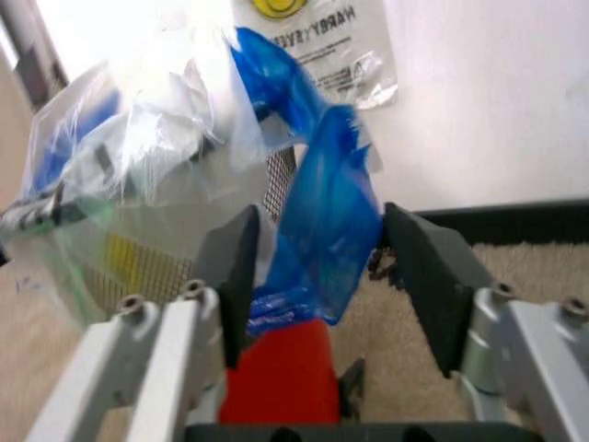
Does pixel (505, 136) fall at a range of less than 31cm from the camera? True or false? false
Estimate how far from the lens pixel (487, 60) is. It's about 37.1cm away.
Please tell me the depth of pixel (289, 36) as seen from the camera. The depth is 48.2cm.
Determine whether pixel (439, 127) is positioned at a distance of less than 20cm from the camera. True or false? false
In this image, is pixel (465, 227) over 28cm away from the camera? True or false? true
